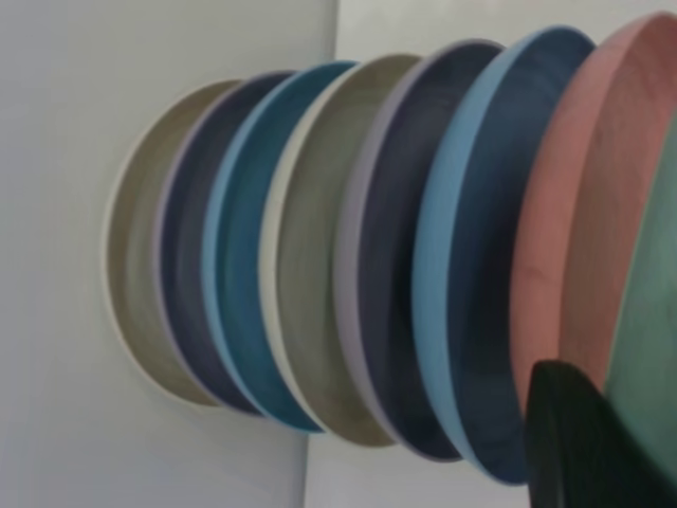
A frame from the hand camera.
Prompt: Point <13, 259> — depth? In mm, please.
Response: 266

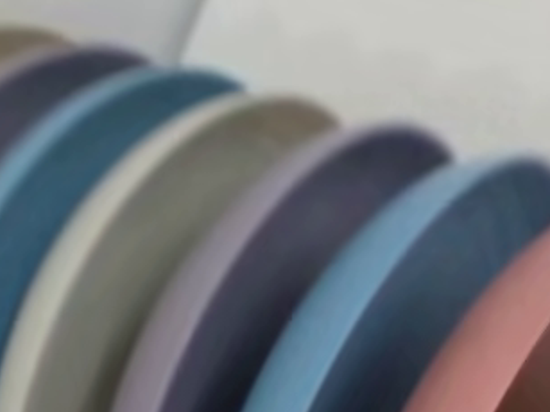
Prompt: Point <466, 135> — depth? In mm, please.
Response: 466

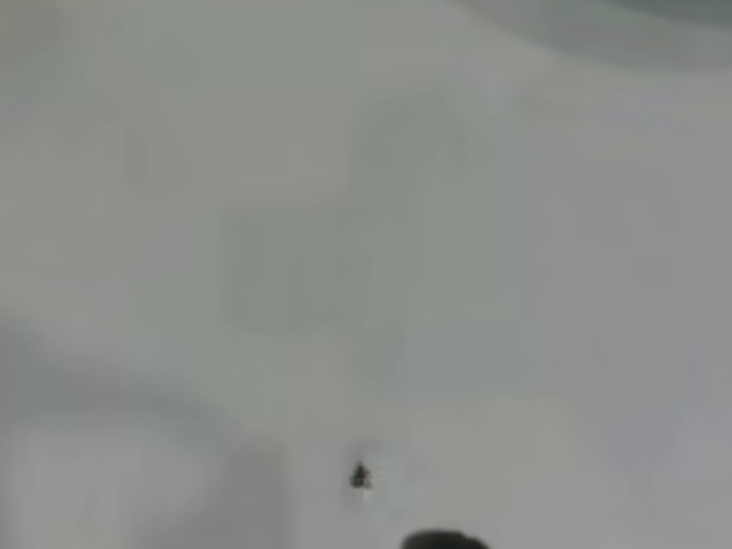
Prompt: Point <42, 501> — depth? In mm, please.
Response: 265

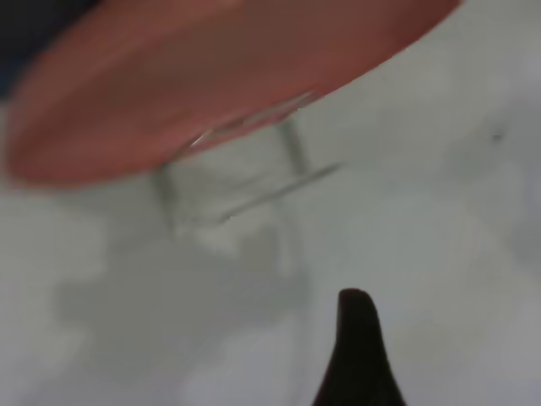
Prompt: Point <166, 313> — depth? In mm, please.
Response: 325

